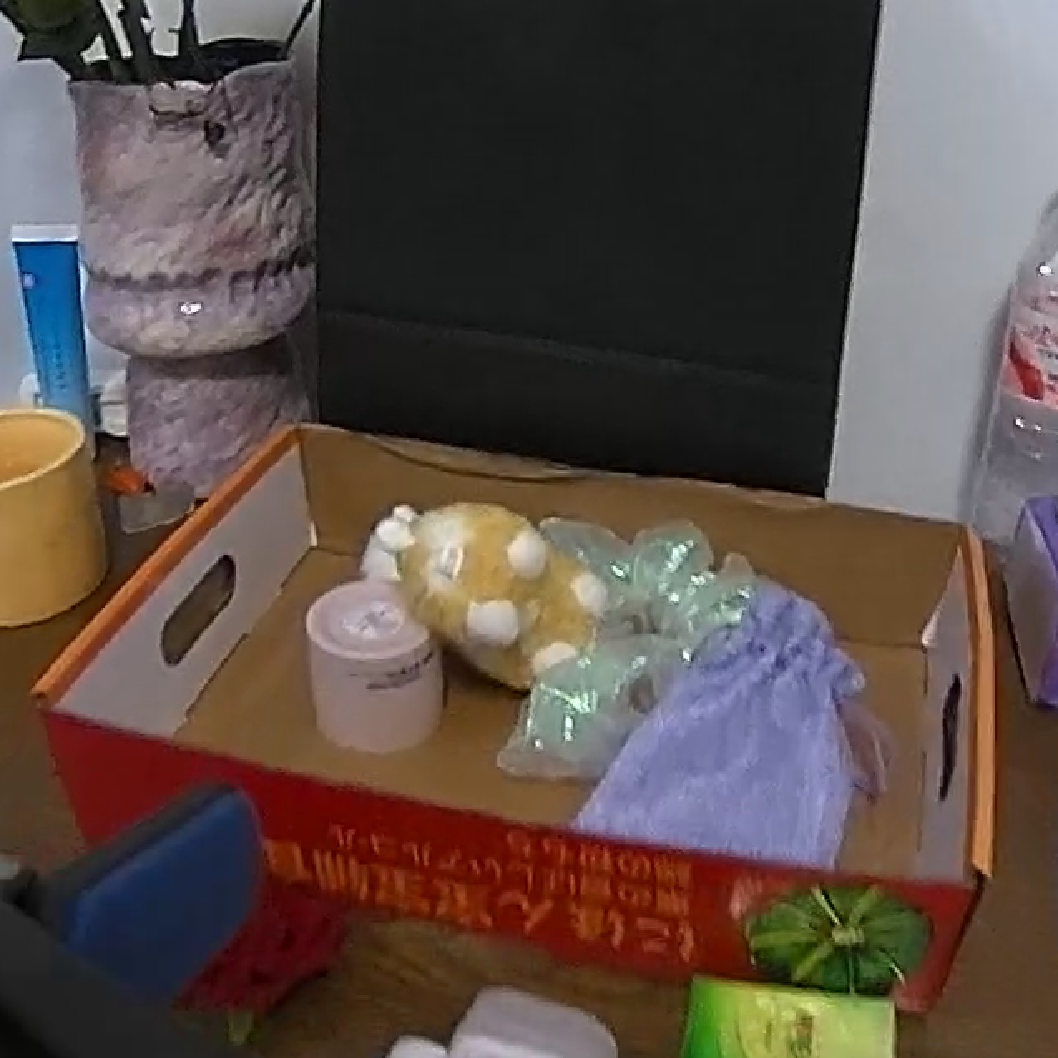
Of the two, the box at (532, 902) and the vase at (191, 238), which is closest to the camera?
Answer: The box.
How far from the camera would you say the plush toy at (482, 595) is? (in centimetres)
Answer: 45.5 cm.
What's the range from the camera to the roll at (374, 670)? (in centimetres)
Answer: 47.1 cm.
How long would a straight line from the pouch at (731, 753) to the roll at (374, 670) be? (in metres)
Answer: 0.142 m.
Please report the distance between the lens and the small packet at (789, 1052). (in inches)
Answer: 14.0 in.
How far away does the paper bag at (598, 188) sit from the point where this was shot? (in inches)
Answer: 20.8 in.
